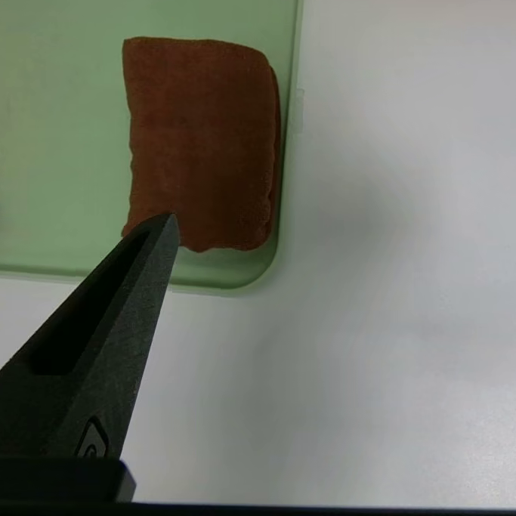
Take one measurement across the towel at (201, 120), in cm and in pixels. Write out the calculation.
Real span ~ 12.1 cm
Edge pixels: (201, 40), (202, 250)
Span in pixels = sqrt((202 - 201)**2 + (250 - 40)**2) = 210 px
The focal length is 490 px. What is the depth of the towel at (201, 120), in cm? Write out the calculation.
Distance from the camera = focal length * real span / span in pixels = 490 * 12.1 / 210 = 28.2 cm
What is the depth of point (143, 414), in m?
0.324
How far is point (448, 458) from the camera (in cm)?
29.3
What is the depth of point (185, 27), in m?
0.346
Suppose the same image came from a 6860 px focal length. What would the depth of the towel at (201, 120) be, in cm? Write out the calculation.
Distance from the camera = focal length * real span / span in pixels = 6860 * 12.1 / 210 = 395.3 cm
